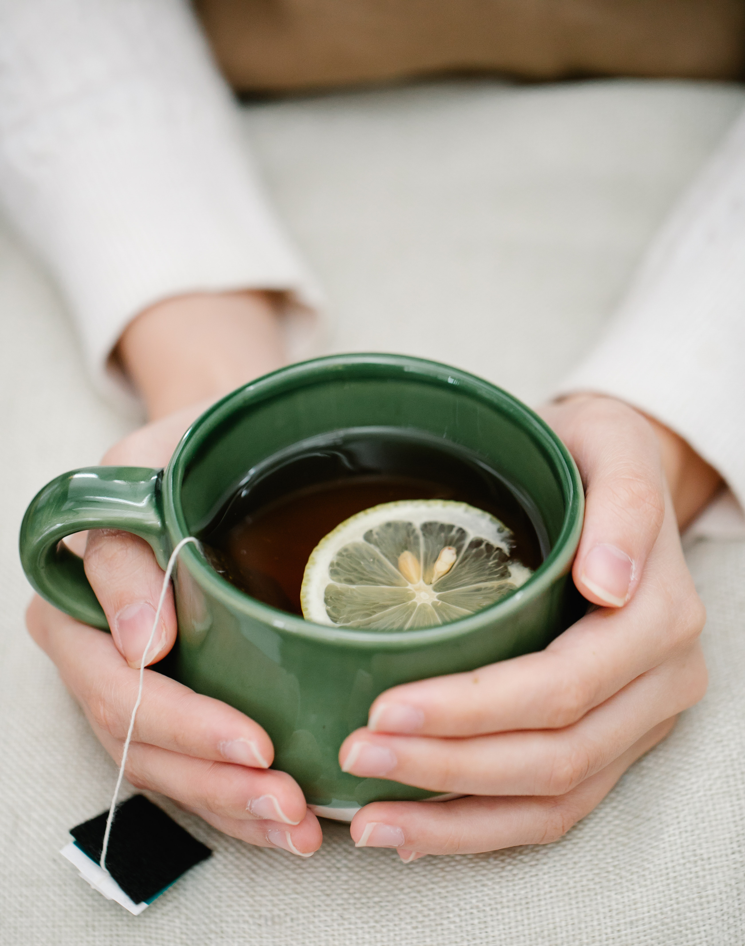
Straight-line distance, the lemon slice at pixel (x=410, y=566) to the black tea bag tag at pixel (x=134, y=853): 4 inches.
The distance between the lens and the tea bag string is 11 inches.
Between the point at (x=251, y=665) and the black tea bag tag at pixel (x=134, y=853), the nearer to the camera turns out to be the point at (x=251, y=665).
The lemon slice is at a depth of 12 inches.
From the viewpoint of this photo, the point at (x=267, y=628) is 10 inches away.
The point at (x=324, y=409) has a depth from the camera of 12 inches.
